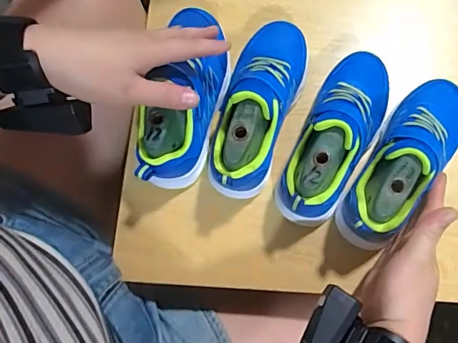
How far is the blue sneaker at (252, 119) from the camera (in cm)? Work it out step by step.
Opposite edges: (287, 21), (225, 195)
True span across the line of sight: about 19.6 cm
Span in the image = sqrt((287 - 225)^2 + (195 - 21)^2) = 185 px
Focal length: about 420 px
Depth = focal length * true span / span in the image = 420 * 19.6 / 185 = 44.5 cm
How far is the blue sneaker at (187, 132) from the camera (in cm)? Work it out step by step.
Opposite edges: (206, 11), (157, 186)
True span across the line of sight: about 19.3 cm
Span in the image = sqrt((206 - 157)^2 + (186 - 11)^2) = 182 px
Depth = focal length * true span / span in the image = 420 * 19.3 / 182 = 44.5 cm
